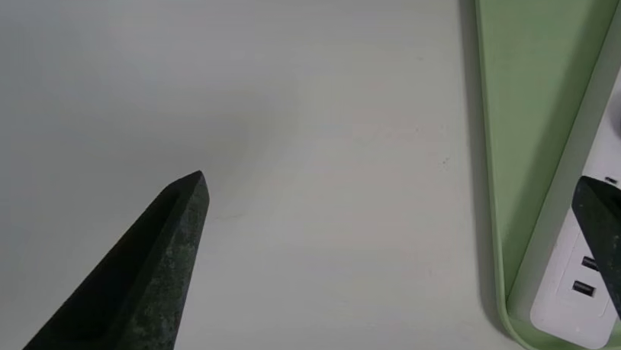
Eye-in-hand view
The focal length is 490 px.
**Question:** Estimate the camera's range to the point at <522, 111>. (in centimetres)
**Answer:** I'd say 28.7 cm.

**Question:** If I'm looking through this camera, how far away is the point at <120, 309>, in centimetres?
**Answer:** Approximately 7.9 cm.

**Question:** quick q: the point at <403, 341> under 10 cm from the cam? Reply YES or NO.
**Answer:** NO

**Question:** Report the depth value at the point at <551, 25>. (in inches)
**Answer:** It's about 11.5 in away.

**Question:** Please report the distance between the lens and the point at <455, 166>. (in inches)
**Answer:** It's about 11.3 in away.

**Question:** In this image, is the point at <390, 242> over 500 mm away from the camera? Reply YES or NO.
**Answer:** NO

